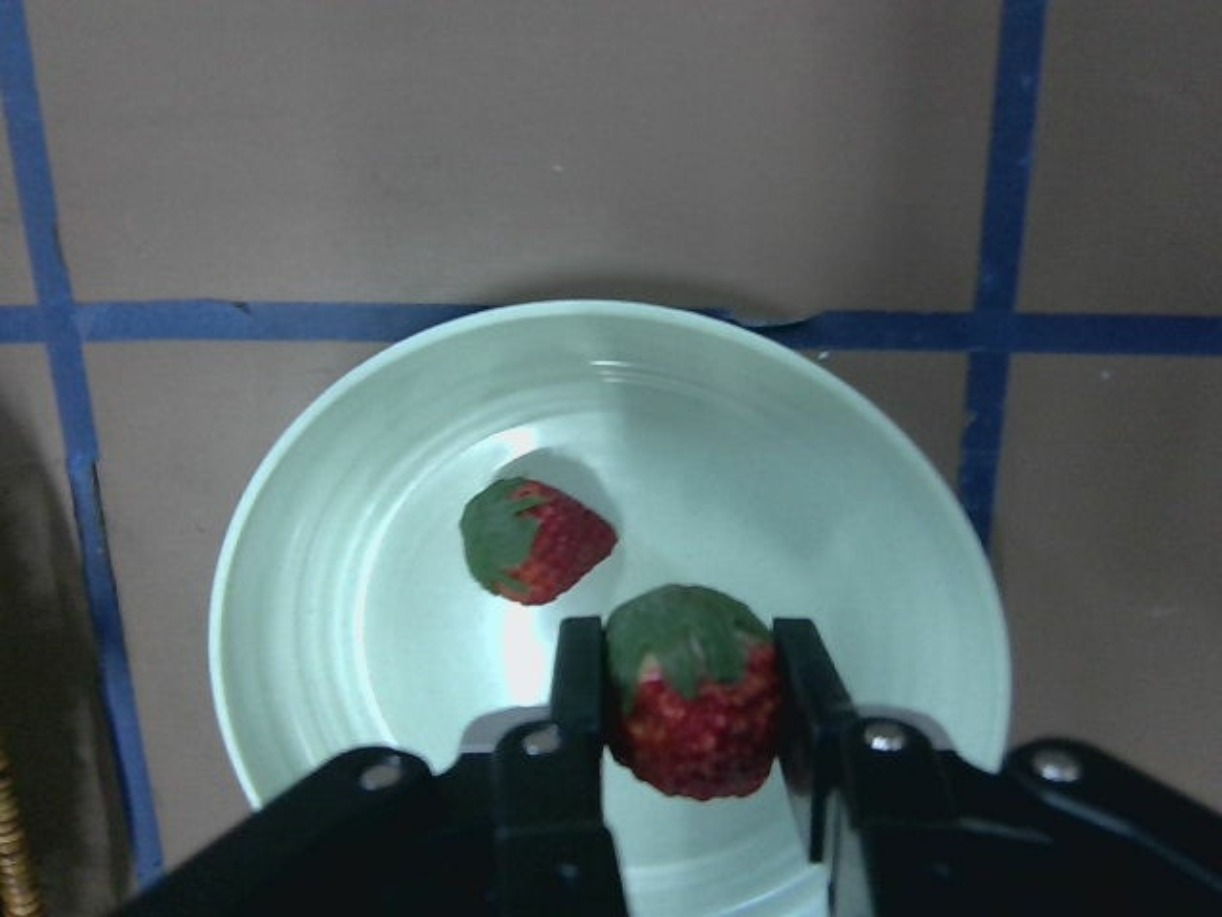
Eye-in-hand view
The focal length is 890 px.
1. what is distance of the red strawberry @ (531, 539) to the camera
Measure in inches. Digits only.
8.0
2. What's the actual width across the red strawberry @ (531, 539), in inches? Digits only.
1.2
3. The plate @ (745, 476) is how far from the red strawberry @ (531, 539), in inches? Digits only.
2.2
